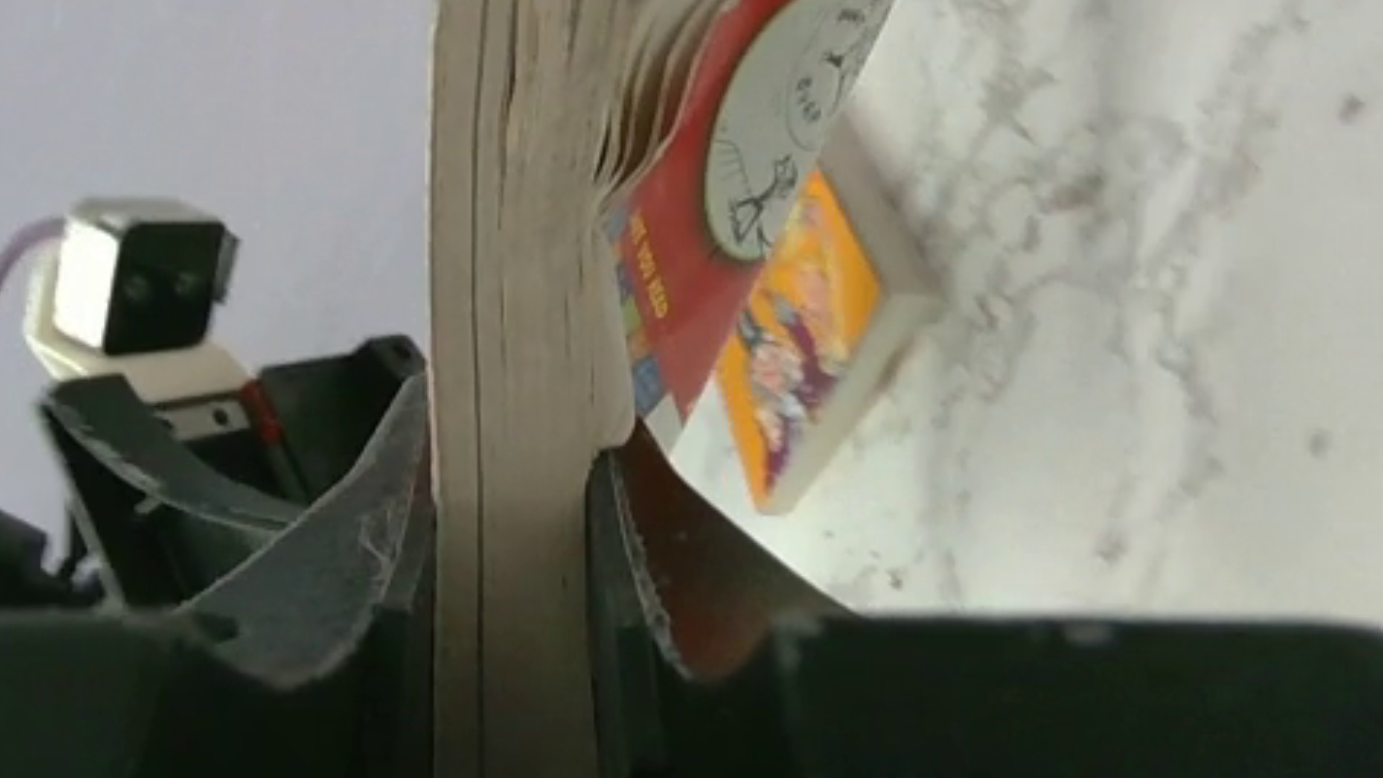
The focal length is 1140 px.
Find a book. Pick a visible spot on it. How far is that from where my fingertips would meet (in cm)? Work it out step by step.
Where the fingertips would meet: pixel (521, 403), depth ≈ 14.9 cm
Book: pixel (842, 298), depth ≈ 41.4 cm
Ahead = object depth - fingertip depth = 41.4 - 14.9 = 26.5 cm
Right of the fingertips ≈ 11.4 cm
Down from the fingertips ≈ -0.1 cm
Distance = √(ahead² + right² + down²) = √(26.5² + 11.4² + (-0.1)²) = 28.8 cm
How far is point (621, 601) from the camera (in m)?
0.079
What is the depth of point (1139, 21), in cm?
33.0
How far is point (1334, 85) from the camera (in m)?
0.270
